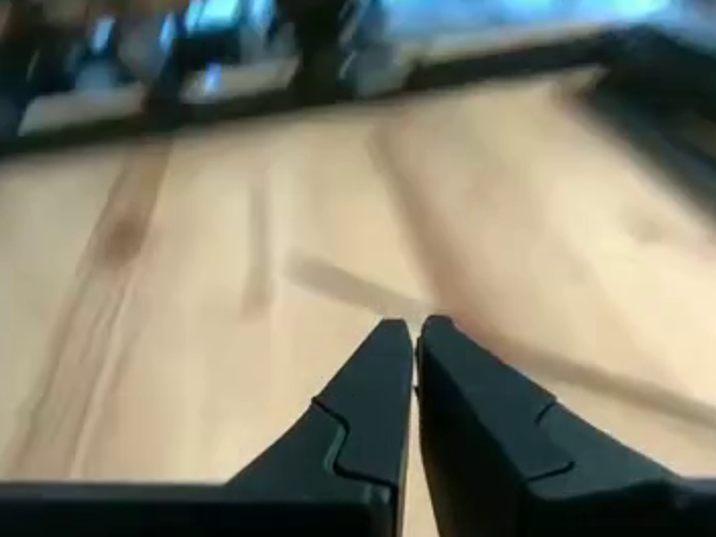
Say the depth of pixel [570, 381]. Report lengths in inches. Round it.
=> 12in
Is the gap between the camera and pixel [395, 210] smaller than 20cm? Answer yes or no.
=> No
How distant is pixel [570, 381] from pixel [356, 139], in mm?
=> 325mm
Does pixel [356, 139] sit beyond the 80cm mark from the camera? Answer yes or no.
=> No
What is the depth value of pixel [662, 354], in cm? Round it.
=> 32cm
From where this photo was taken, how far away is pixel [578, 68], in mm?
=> 642mm
